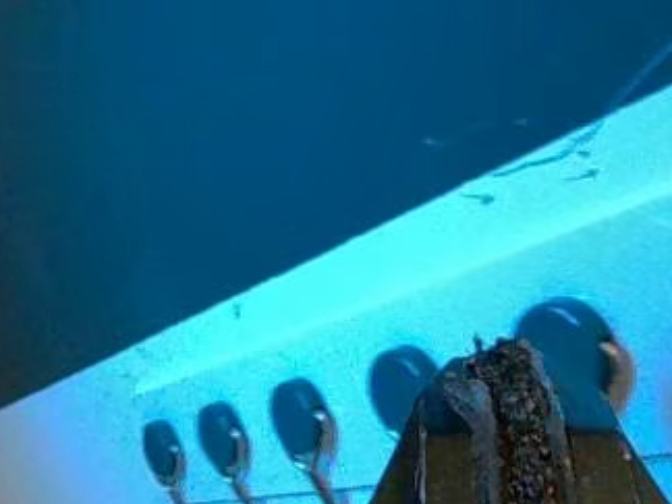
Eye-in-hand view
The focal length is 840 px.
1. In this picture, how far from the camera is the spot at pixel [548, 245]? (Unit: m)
0.137
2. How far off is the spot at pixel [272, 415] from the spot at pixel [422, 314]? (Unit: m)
0.066
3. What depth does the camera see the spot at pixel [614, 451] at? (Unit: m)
0.080
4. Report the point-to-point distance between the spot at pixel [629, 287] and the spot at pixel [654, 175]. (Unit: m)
0.018
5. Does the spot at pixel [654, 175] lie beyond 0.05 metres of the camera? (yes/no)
yes
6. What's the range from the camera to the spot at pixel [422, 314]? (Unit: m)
0.163
